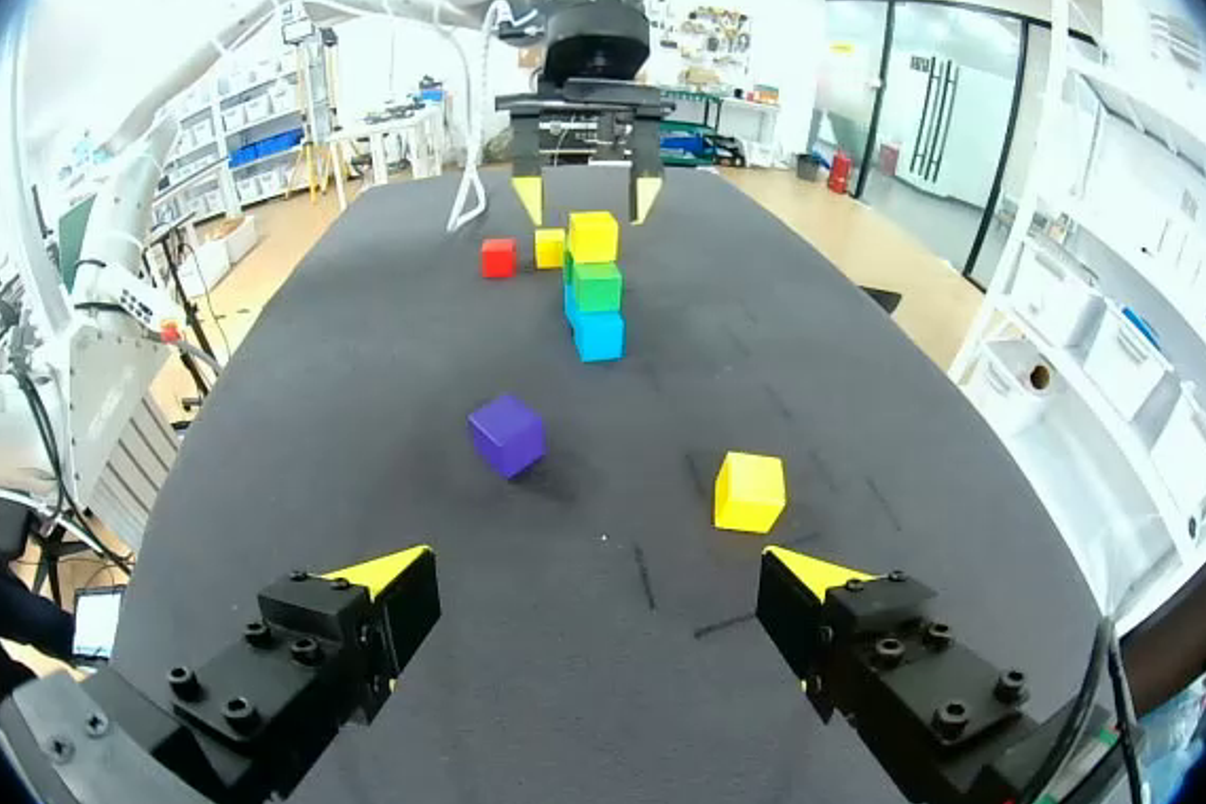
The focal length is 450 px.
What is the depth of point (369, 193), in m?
0.644
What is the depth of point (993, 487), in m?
0.242
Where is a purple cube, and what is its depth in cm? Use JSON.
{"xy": [504, 434], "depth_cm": 22.6}
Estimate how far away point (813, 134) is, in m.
3.884
